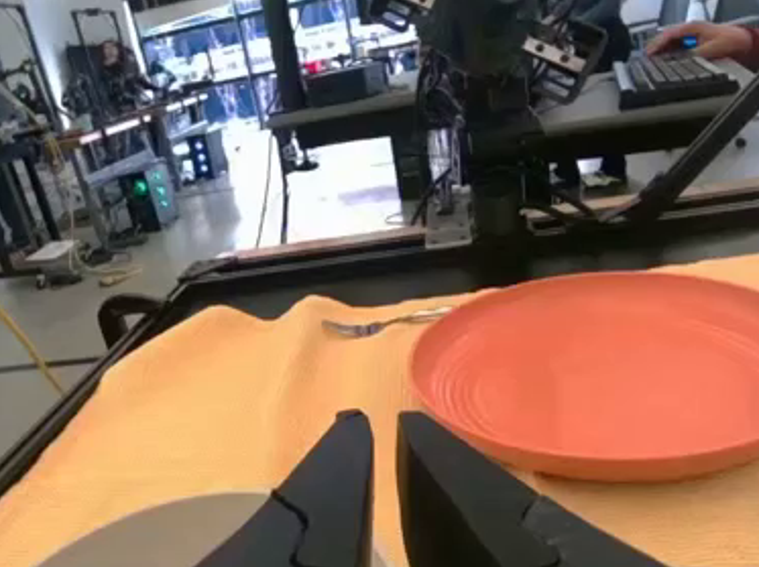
Relative to the gripper, the bowl at pixel <182, 551> is on the left.
Along the gripper's pointing direction, the bowl at pixel <182, 551> lies ahead of the fingertips by 15.5 cm.
Looking through the wrist camera, the vertical separation between the gripper's forward line and the bowl at pixel <182, 551> is 14.5 cm down.
